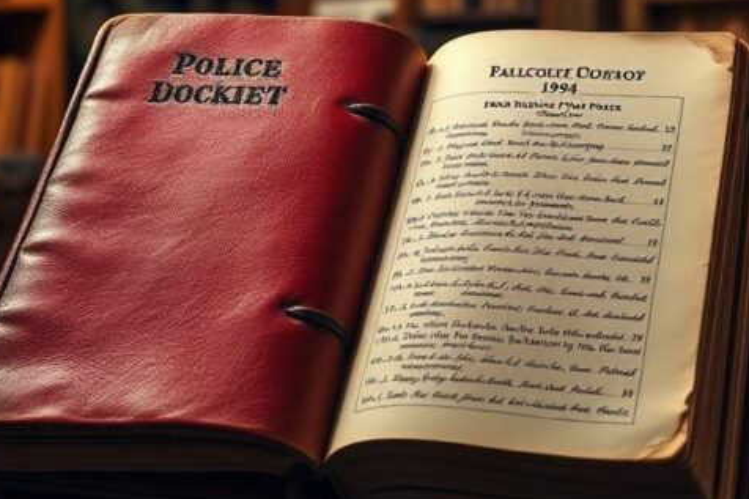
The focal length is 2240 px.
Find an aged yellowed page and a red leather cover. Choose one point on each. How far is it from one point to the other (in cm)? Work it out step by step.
Aged yellowed page: pixel (549, 246), depth ≈ 108.5 cm
Red leather cover: pixel (199, 233), depth ≈ 112.8 cm
Difference in the image plane ≈ 17.3 cm
Depth difference = 112.8 − 108.5 = 4.3 cm
Straight-line distance = √(difference in the image plane² + depth difference²) = √(17.3² + 4.3²) = 17.8 cm
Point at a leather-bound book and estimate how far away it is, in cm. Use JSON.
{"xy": [397, 280], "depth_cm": 110.9}
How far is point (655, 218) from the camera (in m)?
1.08
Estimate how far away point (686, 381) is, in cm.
105.0
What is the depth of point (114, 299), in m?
1.13
